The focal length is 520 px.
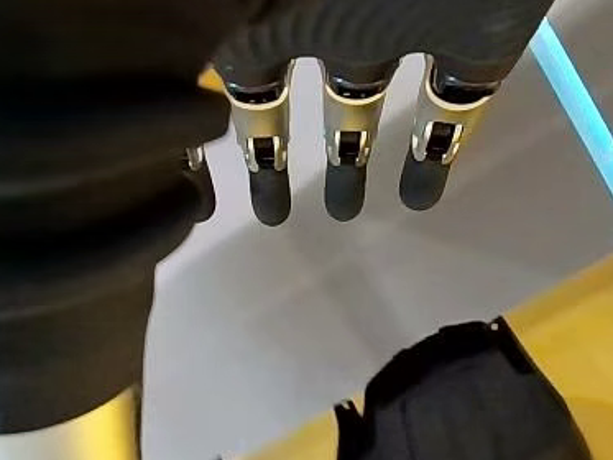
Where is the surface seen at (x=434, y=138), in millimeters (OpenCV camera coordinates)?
(39, -27, 161)

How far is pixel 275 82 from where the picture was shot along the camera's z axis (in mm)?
147

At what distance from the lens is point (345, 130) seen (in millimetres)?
172

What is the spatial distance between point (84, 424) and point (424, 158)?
13.4 cm

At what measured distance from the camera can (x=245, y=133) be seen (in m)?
0.17

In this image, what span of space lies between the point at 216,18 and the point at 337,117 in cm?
11.1

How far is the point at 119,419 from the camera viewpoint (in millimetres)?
67

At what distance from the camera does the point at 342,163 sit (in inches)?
7.35

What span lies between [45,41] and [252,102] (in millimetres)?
109

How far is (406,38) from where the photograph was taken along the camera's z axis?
3.67 inches

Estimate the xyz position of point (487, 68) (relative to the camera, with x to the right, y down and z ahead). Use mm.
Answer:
(41, -36, 123)

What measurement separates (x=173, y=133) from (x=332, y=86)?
0.347ft

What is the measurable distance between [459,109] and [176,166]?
0.10m

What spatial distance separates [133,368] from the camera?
0.217 feet

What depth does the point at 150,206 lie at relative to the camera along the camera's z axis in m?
0.06

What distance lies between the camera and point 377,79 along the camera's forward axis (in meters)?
0.15

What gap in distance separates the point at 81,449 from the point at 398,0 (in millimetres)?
78

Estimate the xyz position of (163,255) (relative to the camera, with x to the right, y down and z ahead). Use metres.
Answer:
(-0.017, 0.003, 0.062)
